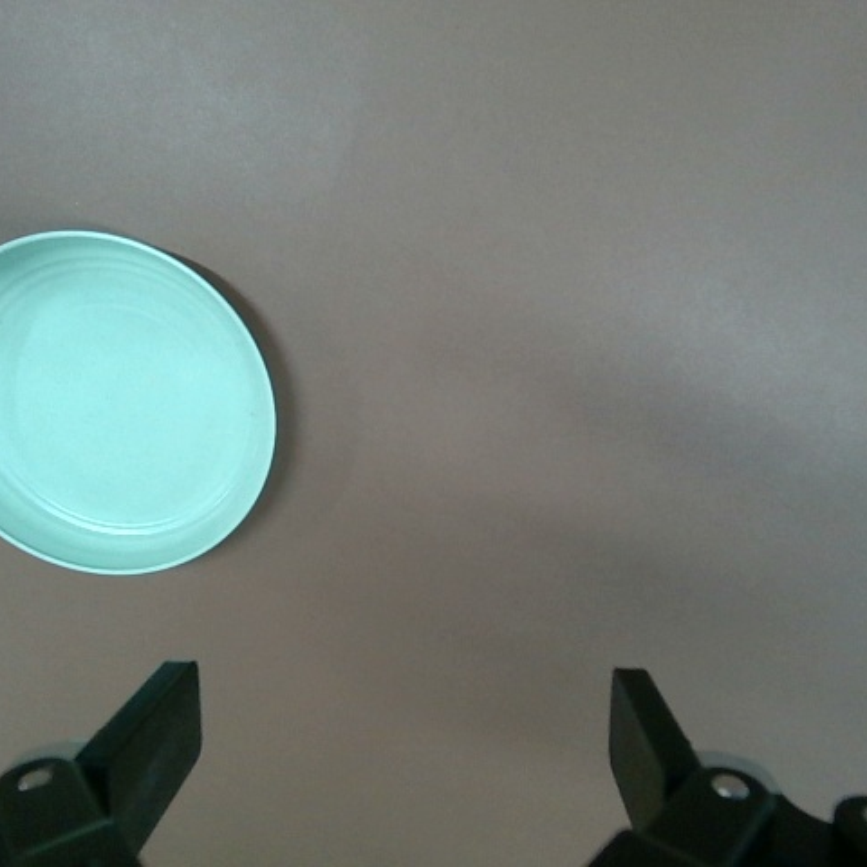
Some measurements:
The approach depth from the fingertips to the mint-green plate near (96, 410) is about 10.0 in.
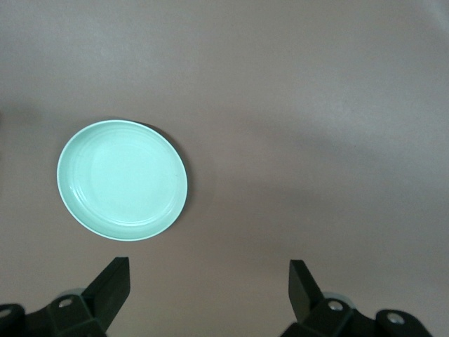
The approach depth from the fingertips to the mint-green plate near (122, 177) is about 11.0 in.
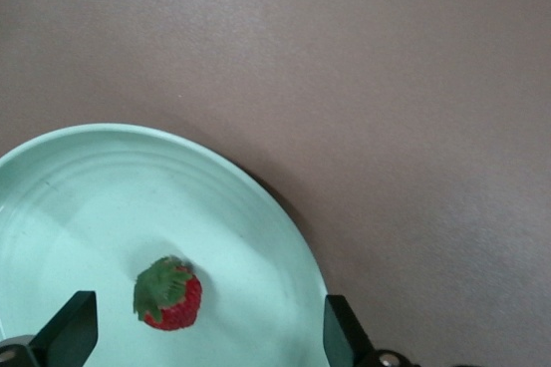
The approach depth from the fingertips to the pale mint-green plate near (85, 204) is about 1.5 in.
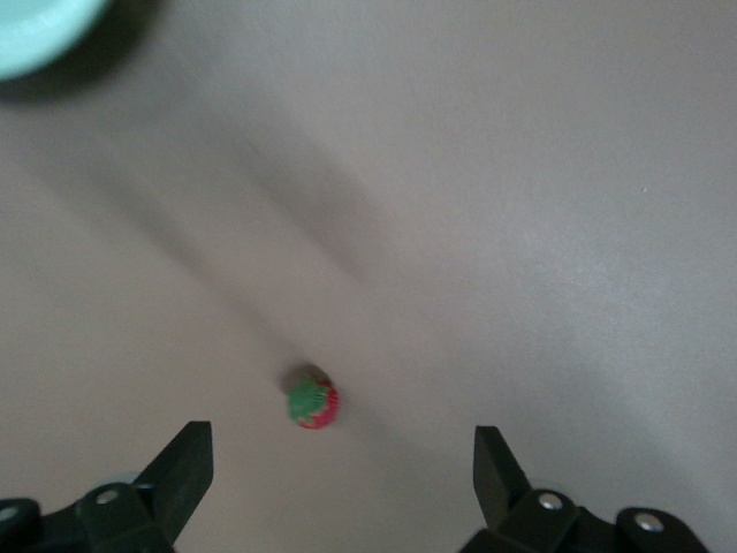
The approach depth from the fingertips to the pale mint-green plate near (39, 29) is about 3.1 in.
